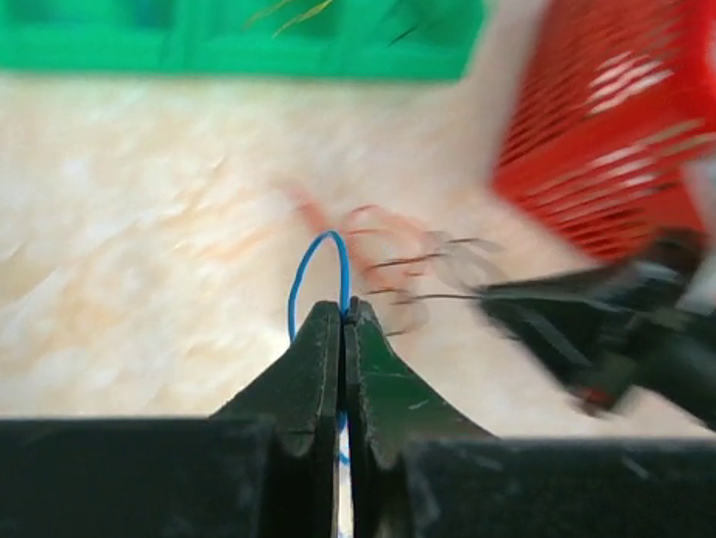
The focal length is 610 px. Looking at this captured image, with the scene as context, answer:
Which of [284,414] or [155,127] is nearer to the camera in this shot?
[284,414]

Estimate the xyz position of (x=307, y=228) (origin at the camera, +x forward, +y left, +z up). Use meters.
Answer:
(0.461, 0.039, 0.031)

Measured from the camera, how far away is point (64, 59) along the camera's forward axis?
37.2cm

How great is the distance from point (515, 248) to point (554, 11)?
0.244 m

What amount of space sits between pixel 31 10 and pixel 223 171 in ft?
0.549

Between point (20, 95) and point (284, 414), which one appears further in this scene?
point (20, 95)

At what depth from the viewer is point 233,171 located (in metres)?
0.442

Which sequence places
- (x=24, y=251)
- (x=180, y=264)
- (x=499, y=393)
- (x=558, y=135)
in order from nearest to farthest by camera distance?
(x=24, y=251) → (x=180, y=264) → (x=558, y=135) → (x=499, y=393)

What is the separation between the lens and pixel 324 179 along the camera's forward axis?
18.69 inches

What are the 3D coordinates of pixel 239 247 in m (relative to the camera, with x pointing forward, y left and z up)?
(0.434, 0.085, 0.016)

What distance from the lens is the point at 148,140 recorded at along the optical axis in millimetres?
417

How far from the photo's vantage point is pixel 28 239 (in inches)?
14.65

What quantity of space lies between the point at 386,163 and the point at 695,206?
0.761 feet

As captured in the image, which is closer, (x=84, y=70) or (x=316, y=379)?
(x=316, y=379)

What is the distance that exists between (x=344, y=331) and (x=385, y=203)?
38.3 cm

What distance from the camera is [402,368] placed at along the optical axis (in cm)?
10.0

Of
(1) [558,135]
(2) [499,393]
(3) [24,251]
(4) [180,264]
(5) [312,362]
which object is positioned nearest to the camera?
(5) [312,362]

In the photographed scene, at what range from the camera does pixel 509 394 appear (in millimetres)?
516

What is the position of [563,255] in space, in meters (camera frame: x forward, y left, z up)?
(0.574, -0.193, 0.014)

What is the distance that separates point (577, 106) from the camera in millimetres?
448

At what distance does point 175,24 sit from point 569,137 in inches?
11.28

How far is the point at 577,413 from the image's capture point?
54.5cm

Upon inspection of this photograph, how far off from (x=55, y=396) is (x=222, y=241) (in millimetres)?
146
